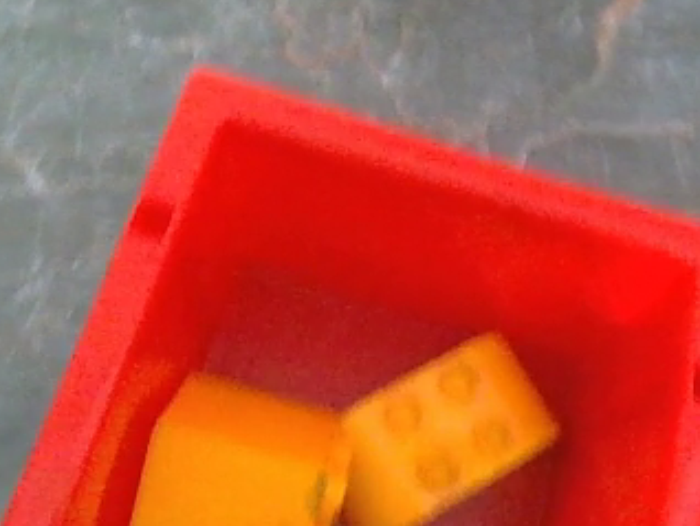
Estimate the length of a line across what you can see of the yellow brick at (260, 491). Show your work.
Real size ≈ 4.2 cm
Edges: (145, 458), (335, 513)
Size in the image = sqrt((335 - 145)^2 + (513 - 458)^2) = 198 px
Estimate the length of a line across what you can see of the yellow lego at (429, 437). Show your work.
Real size ≈ 3.2 cm
Edges: (397, 382), (463, 496)
Size in the image = sqrt((463 - 397)^2 + (496 - 382)^2) = 132 px
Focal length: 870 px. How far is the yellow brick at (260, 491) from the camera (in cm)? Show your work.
Depth = focal length * real size / size in the image = 870 * 4.2 / 198 = 18.5 cm
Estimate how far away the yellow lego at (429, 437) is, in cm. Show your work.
Depth = focal length * real size / size in the image = 870 * 3.2 / 132 = 21.1 cm
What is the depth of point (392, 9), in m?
0.281
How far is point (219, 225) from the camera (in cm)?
19.3
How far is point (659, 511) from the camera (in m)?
0.163
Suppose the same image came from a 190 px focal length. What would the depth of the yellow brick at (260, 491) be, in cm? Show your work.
Depth = focal length * real size / size in the image = 190 * 4.2 / 198 = 4.0 cm
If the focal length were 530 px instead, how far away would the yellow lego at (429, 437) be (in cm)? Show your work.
Depth = focal length * real size / size in the image = 530 * 3.2 / 132 = 12.8 cm
